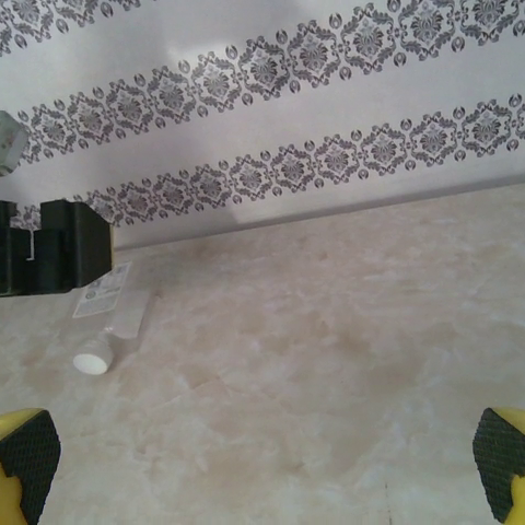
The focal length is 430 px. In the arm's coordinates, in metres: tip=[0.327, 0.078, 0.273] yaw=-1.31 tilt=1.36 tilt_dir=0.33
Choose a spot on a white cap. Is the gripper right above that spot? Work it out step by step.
White cap: at (92, 361)
Spot straight below the gripper: below the picture
Offset right in the picture ~ -0.266 m
Offset up in the picture ~ 0.252 m
Picture right, in the arm's axes = (cos(yaw), sin(yaw)) = (cos(-1.31), sin(-1.31)) = (0.258, -0.966)
Picture up, in the arm's axes = (-sin(yaw), cos(yaw)) = (0.966, 0.258)
Move = offset right * picture right + offset up * picture up = -0.266 * (0.258, -0.966) + 0.252 * (0.966, 0.258) = (0.175, 0.322) m
Goal = tip + move = (0.327, 0.078) + (0.175, 0.322) = (0.502, 0.400) m
Length of the move = sqrt(0.175**2 + 0.322**2) = 0.366 m
Lined up (within 0.02 m)? 0.366 >= 0.02, so no
